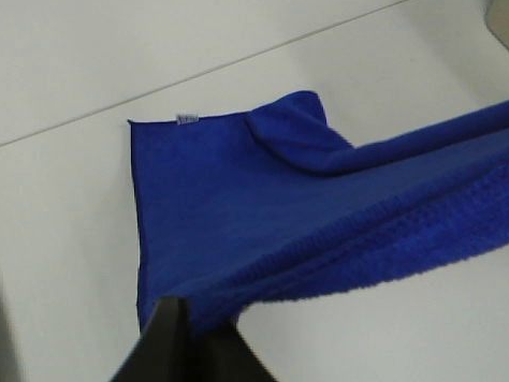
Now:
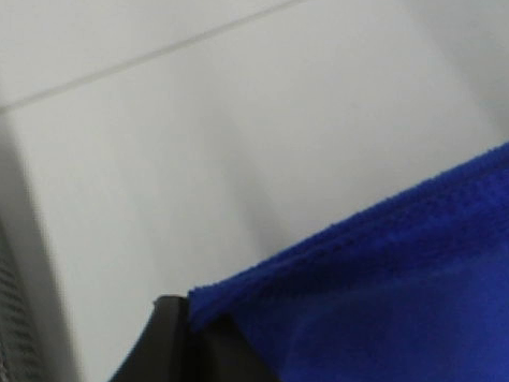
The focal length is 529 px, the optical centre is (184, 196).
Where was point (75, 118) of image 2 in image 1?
[21, 167]
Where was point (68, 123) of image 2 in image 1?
[14, 172]
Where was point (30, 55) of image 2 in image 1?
out of view
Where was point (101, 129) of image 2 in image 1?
[43, 177]
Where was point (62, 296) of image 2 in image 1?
[6, 319]
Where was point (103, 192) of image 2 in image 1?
[44, 230]
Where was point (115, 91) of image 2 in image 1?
[56, 146]
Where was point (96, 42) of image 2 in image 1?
[41, 105]
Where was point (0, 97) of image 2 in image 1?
out of view
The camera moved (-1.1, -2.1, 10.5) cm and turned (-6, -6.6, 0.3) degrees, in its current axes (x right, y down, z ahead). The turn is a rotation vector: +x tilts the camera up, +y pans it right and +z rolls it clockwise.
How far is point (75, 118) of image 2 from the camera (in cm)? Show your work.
Match in image 1: (21, 167)
Lens distortion: small
Corrected for the turn = (21, 167) rotated by (6, 6.6, -0.3) degrees = (84, 113)
Parallax in x = 84 - 75 = 9 px, too small to triangulate
Depth by eye ≈ 53.0 cm
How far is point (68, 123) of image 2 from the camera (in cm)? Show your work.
Match in image 1: (14, 172)
Lens distortion: small
Corrected for the turn = (14, 172) rotated by (6, 6.6, -0.3) degrees = (78, 118)
Parallax in x = 78 - 68 = 10 px
Pixels from centre = 78 - 184 = -106 px
Depth = (focal length × move right - pixels from centre × move ahead) / parallax = (529 × (-1.1) - (-106) × 10.5) / 10 = (-581.9 - (-1113)) / 10 = 531.1 / 10 = 53.1 cm
